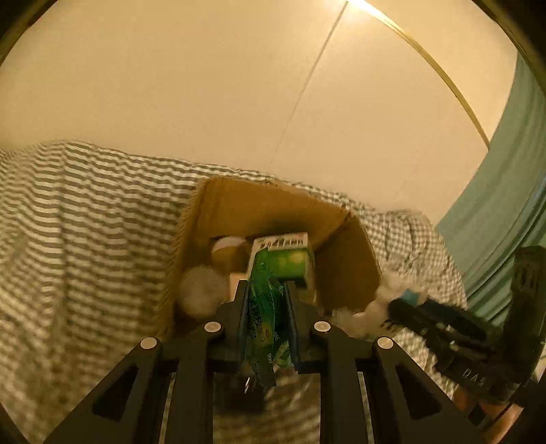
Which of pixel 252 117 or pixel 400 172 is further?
pixel 400 172

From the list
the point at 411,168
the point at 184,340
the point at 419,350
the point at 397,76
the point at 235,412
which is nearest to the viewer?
the point at 184,340

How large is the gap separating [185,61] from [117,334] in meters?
0.45

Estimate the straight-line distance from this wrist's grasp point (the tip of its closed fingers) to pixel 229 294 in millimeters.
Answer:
134

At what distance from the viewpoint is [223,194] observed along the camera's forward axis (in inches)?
11.91

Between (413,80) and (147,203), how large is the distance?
59.7 centimetres

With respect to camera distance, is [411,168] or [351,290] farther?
[411,168]

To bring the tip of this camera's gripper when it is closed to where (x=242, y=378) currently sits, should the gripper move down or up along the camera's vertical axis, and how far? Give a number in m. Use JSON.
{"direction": "down", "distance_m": 0.162}

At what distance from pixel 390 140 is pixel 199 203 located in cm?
43.7

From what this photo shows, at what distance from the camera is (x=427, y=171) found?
1.511 feet

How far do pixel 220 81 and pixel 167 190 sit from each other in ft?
0.73

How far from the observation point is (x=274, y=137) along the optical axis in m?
0.38

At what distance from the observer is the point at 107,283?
0.830ft

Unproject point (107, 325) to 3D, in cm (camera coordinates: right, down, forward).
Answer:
(-23.3, 13.6, 22.0)

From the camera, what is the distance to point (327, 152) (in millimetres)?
415

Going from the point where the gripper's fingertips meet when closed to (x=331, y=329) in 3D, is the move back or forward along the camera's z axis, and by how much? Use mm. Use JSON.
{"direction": "back", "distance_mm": 56}

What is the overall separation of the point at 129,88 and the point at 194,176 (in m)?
0.23

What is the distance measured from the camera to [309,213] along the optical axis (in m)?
0.34

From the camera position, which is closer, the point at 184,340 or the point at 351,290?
the point at 184,340

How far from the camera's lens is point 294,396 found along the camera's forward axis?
8.86 inches

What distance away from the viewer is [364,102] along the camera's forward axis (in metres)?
0.33

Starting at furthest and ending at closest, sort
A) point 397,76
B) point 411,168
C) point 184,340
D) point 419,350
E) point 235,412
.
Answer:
point 411,168 → point 419,350 → point 397,76 → point 235,412 → point 184,340

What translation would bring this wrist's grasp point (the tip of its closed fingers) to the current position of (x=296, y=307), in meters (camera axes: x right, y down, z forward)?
(0.014, 0.000, -0.039)

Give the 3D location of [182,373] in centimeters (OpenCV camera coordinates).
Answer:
(-2.7, 4.5, 5.2)

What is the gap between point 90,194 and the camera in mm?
289

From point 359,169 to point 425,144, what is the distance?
21.3cm

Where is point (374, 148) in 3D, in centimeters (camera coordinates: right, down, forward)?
(25.1, -19.3, 41.2)
